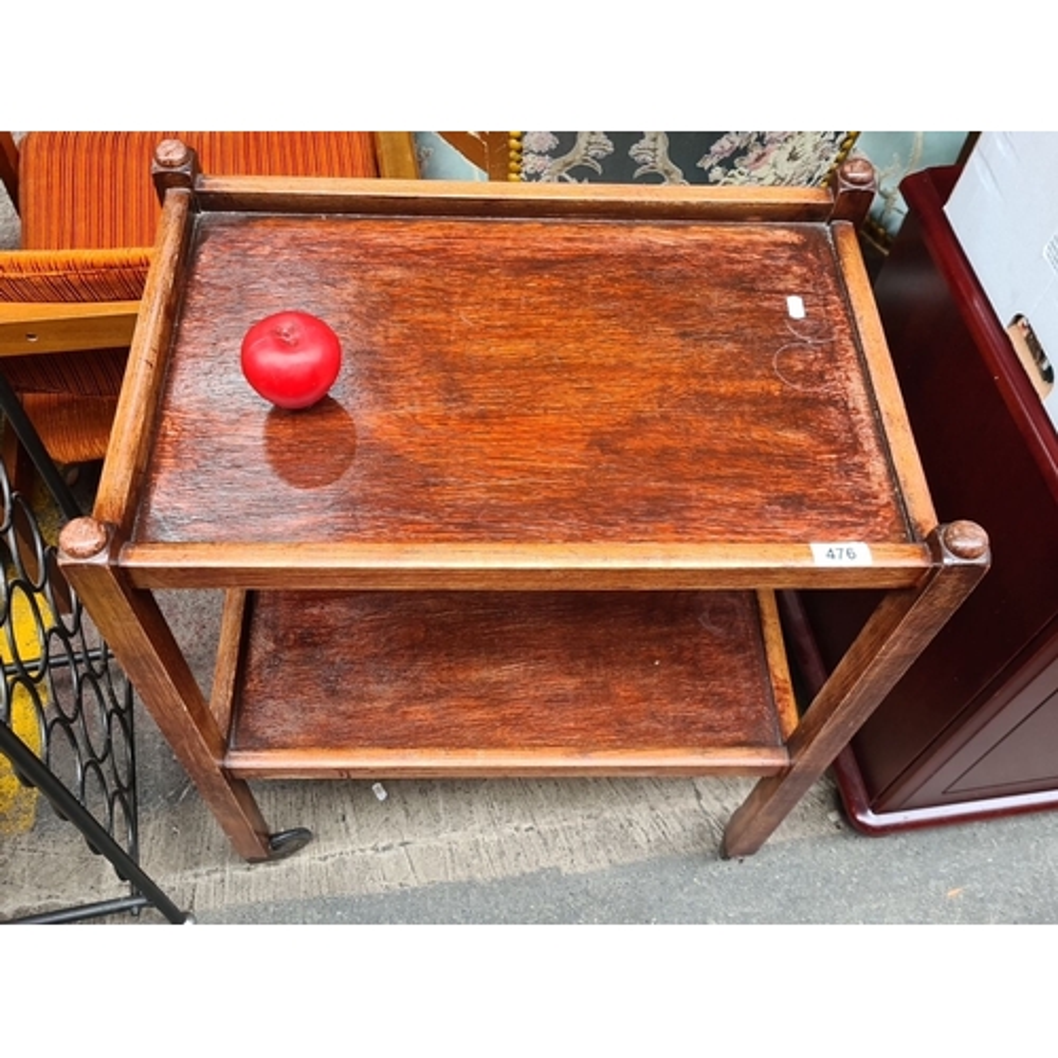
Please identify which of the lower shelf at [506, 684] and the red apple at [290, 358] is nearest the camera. red apple
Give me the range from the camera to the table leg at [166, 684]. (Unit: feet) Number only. 4.6
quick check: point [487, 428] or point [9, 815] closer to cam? point [487, 428]
